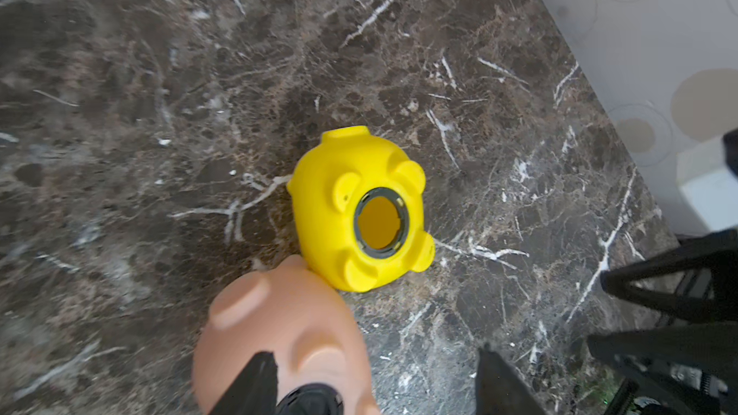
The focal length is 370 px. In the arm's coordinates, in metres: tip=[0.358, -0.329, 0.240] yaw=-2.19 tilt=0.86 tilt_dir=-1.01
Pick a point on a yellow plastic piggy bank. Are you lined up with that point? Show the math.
Yellow plastic piggy bank: at (356, 184)
Spot straight below the gripper: (283, 328)
Gap right in the picture ≈ 0.041 m
Gap up in the picture ≈ 0.081 m
Picture right, in the arm's axes = (cos(yaw), sin(yaw)) = (cos(-2.19), sin(-2.19)) = (-0.580, -0.814)
Picture up, in the arm's axes = (-sin(yaw), cos(yaw)) = (0.814, -0.580)
Move = gap right × picture right + gap up × picture up = 0.041 × (-0.580, -0.814) + 0.081 × (0.814, -0.580) = (0.042, -0.080) m
New position = tip + move = (0.358, -0.329) + (0.042, -0.080) = (0.400, -0.409) m
Length of the move = √(0.042² + (-0.080)²) = 0.090 m
Lined up (within 0.02 m)? 0.090 ≥ 0.02, so no
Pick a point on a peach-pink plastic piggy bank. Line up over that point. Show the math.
Peach-pink plastic piggy bank: at (280, 310)
Spot straight below the gripper: (283, 328)
Gap right in the picture ≈ -0.001 m
Gap up in the picture ≈ 0.008 m
Picture right, in the arm's axes = (cos(yaw), sin(yaw)) = (cos(-2.19), sin(-2.19)) = (-0.580, -0.814)
Picture up, in the arm's axes = (-sin(yaw), cos(yaw)) = (0.814, -0.580)
Move = gap right × picture right + gap up × picture up = -0.001 × (-0.580, -0.814) + 0.008 × (0.814, -0.580) = (0.007, -0.004) m
New position = tip + move = (0.358, -0.329) + (0.007, -0.004) = (0.365, -0.333) m
Length of the move = √(0.007² + (-0.004)²) = 0.008 m
Lined up before the move (within 0.02 m)? 0.008 < 0.02, so yes
